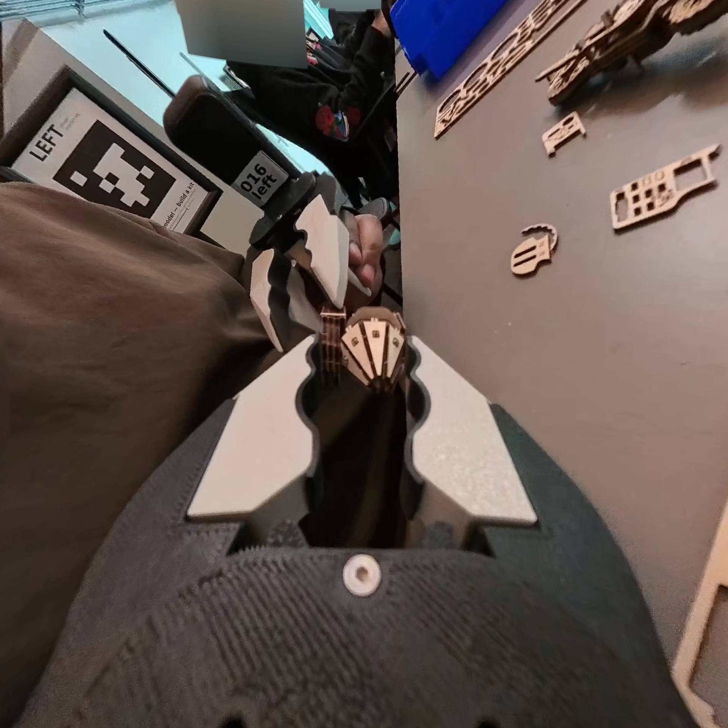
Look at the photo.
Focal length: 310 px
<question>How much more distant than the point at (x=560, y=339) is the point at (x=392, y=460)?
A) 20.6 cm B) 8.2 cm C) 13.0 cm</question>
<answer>B</answer>
